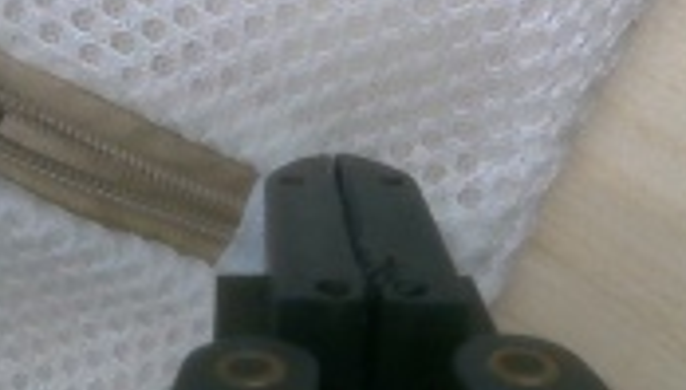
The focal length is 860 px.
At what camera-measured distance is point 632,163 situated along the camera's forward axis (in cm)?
11.0

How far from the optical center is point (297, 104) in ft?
0.369

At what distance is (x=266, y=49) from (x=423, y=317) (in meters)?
0.053

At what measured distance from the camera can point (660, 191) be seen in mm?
110

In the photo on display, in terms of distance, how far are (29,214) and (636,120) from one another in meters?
0.080

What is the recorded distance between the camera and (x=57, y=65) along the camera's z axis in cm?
11.5

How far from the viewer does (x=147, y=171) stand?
0.112m

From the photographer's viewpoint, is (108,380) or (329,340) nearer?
(329,340)

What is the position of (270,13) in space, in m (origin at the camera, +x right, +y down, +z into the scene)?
(-0.010, -0.024, 0.111)

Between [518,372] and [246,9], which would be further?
[246,9]

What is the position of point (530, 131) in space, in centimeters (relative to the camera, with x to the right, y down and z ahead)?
(2.3, -0.8, 10.9)

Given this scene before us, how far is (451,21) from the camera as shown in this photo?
10.9 centimetres

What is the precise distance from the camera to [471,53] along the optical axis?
109 mm

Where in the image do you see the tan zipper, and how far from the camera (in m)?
(76, 163), 0.111 m

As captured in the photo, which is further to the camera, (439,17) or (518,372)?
(439,17)

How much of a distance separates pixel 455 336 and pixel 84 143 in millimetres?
62

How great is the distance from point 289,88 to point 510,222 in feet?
0.108

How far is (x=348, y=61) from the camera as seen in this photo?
0.111 meters
